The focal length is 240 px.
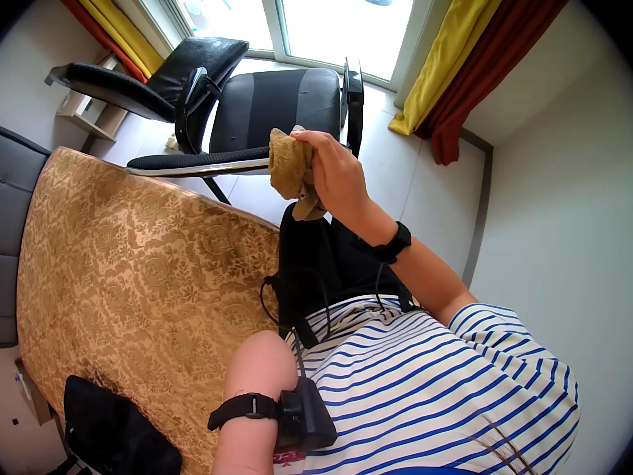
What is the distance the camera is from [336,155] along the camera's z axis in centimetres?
27.2

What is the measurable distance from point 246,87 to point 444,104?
0.79 meters

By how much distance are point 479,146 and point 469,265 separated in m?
0.69

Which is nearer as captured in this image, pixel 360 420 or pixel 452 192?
pixel 360 420

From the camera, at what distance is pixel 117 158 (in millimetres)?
1233

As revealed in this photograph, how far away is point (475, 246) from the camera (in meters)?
1.01

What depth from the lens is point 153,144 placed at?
45.91 inches

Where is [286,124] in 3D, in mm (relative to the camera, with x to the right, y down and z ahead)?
(-93, -361, 711)

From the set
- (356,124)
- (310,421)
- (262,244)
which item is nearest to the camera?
(310,421)

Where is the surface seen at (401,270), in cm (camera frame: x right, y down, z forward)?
(12.2, 4.5, 33.3)

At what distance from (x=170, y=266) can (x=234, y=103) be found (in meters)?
0.59

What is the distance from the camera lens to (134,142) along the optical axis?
1.20 m

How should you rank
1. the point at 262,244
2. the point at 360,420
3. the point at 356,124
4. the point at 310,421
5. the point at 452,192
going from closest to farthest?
the point at 310,421, the point at 360,420, the point at 356,124, the point at 262,244, the point at 452,192

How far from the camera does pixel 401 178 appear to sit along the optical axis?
1.11 meters

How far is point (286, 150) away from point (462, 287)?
12.39 inches

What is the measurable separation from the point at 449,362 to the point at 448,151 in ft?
3.85

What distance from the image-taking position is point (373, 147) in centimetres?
117.3

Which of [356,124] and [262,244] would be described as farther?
[262,244]

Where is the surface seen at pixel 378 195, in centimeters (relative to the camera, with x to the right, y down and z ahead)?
(29.4, -20.2, 112.9)

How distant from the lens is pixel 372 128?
120.4cm

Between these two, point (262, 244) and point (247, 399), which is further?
point (262, 244)

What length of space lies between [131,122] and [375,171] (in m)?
1.62

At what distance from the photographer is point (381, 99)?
121.5 centimetres
